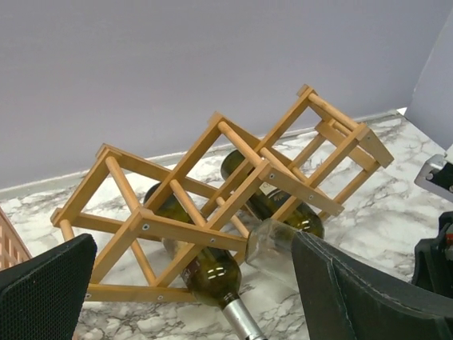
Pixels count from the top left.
<question>How far is the wine bottle at (212, 275) laterally from where the fingertips are? In cm, please. Positive means right.</question>
<answer>1.2</answer>
<question>How long is a straight line from the fingertips to the wooden wine rack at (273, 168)? In cm, please.</question>
<answer>25.1</answer>
<question>How far forward, along the gripper's axis, is the wine bottle at (212, 275) from the tips of the jaws? In cm, please.</question>
<answer>12.6</answer>
